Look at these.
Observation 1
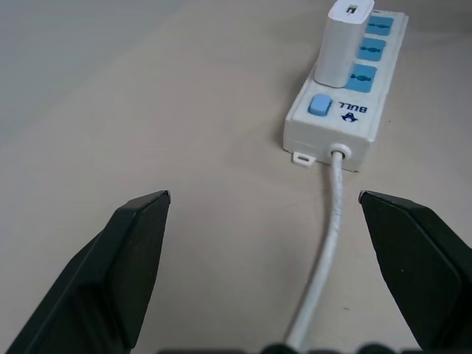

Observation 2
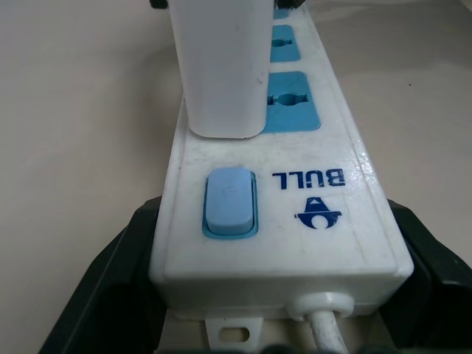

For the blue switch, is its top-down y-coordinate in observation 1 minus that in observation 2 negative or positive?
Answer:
negative
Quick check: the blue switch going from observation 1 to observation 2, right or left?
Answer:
left
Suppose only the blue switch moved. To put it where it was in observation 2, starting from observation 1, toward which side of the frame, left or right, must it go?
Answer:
left
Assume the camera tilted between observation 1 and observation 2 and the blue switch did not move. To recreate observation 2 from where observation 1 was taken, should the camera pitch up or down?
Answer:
up
